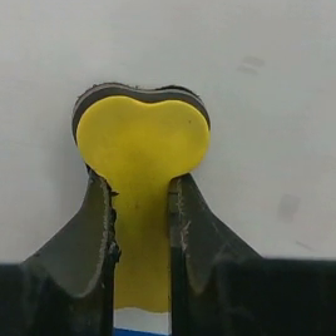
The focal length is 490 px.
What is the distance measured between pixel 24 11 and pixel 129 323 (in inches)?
4.47

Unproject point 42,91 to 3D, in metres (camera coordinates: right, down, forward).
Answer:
(-0.040, -0.025, 0.154)

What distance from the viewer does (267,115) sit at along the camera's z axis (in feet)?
0.507

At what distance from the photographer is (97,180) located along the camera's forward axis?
0.133m

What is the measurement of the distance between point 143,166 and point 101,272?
0.055m

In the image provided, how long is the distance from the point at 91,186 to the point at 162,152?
21 mm

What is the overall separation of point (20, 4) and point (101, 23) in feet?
0.081

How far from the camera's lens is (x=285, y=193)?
166 millimetres

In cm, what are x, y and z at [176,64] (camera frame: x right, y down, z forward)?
(0.2, -3.2, 14.8)

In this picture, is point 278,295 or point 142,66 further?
point 142,66

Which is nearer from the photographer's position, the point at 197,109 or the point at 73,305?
the point at 73,305

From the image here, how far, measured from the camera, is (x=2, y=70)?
0.151 m

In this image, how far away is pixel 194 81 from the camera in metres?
0.150

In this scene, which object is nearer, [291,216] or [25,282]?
[25,282]

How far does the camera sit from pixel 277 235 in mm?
173

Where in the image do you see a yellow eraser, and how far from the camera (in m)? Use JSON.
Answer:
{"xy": [142, 133], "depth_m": 0.129}

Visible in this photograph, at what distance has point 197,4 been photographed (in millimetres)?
139

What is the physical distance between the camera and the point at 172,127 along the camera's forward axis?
0.129m
